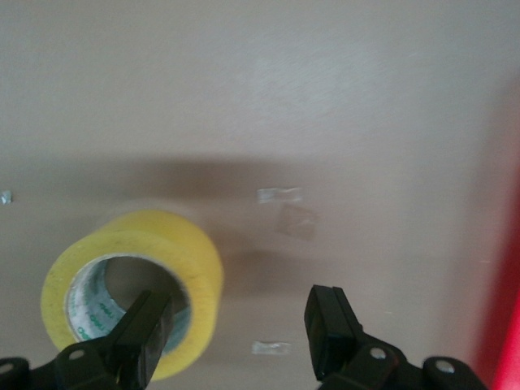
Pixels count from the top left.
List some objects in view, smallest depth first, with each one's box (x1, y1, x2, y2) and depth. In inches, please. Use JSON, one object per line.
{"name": "yellow tape roll", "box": [41, 210, 223, 379], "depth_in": 7.9}
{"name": "clear tape piece", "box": [0, 190, 12, 205], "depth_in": 9.1}
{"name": "clear tape piece", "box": [257, 187, 303, 204], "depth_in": 9.2}
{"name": "clear tape piece", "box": [252, 341, 291, 355], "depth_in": 10.2}

